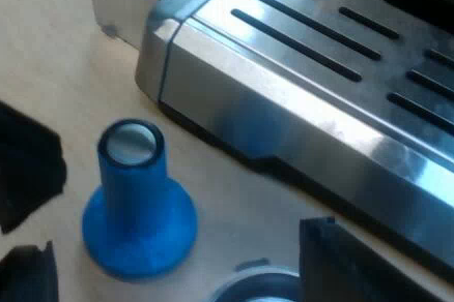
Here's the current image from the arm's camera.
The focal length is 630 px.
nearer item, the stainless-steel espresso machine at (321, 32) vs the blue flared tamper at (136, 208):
blue flared tamper
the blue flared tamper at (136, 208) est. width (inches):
1.8
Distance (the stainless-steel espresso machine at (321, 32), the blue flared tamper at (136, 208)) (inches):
4.5
